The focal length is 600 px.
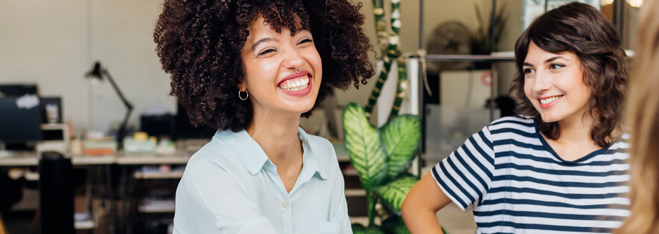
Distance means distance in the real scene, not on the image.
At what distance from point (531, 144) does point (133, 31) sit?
6030 millimetres

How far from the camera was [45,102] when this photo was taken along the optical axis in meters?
5.78

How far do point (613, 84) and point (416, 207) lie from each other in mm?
557

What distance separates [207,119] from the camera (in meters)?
1.22

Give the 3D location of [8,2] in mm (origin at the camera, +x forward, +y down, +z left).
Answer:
(6564, -1232, 3452)

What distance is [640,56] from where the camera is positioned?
509mm

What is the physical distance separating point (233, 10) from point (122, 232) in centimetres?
434

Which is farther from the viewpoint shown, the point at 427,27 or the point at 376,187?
the point at 427,27

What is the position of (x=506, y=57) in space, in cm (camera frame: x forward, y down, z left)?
(236, -24, -70)

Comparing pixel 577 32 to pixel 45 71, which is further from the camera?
pixel 45 71

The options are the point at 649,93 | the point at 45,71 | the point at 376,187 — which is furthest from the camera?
the point at 45,71

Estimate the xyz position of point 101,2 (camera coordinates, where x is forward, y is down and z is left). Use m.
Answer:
(6.64, -1.25, 2.49)

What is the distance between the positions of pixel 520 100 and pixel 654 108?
1.05m

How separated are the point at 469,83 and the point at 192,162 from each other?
14.6 ft

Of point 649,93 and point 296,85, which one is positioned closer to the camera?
point 649,93

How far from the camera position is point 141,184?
546 centimetres

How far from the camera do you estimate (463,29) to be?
656cm

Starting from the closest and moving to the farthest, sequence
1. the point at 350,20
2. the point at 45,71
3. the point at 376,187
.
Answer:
the point at 350,20
the point at 376,187
the point at 45,71

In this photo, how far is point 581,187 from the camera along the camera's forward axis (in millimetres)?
1309

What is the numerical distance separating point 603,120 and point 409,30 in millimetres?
5625

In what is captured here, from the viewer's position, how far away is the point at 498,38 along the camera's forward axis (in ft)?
20.7

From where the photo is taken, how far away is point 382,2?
2869 mm

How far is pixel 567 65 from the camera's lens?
132cm
